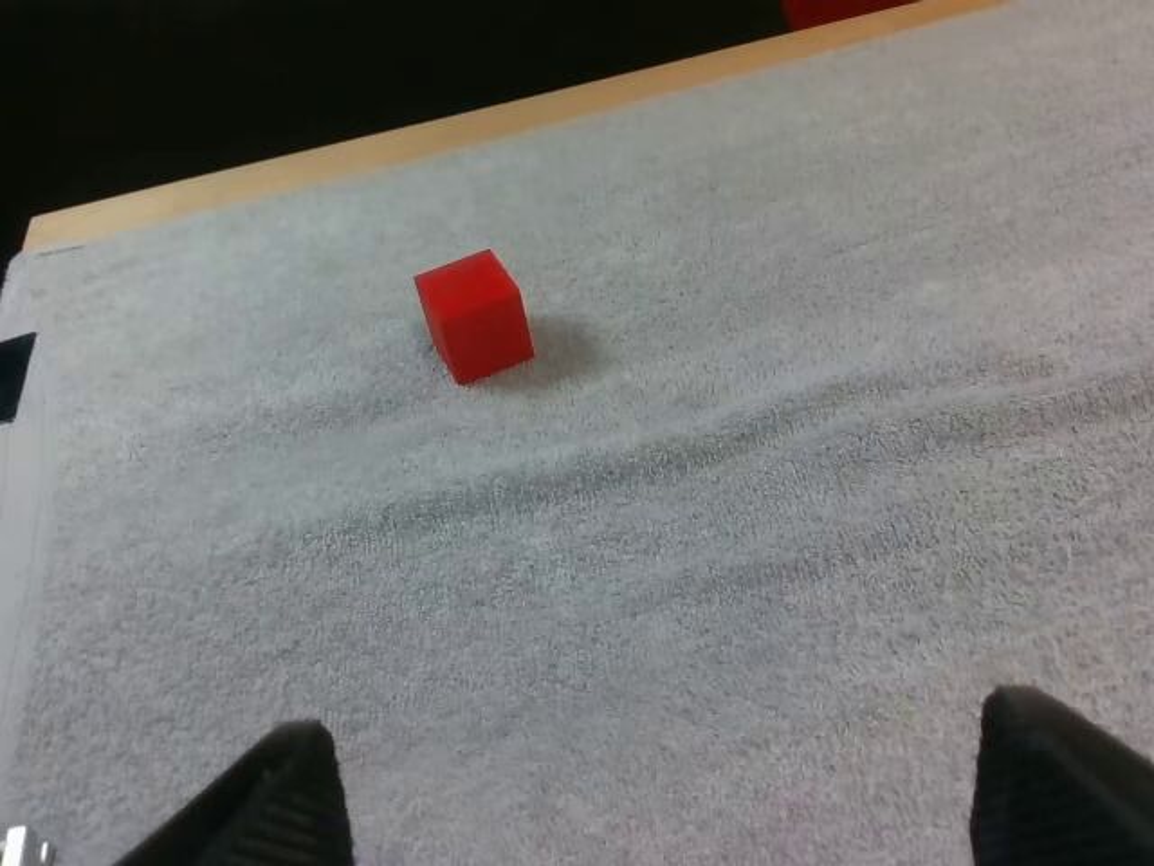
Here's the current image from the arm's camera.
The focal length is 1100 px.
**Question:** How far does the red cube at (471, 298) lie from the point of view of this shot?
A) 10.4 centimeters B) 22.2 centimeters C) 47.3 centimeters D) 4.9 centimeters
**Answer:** C

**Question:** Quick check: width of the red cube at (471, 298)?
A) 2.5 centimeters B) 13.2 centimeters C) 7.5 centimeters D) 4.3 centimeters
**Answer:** D

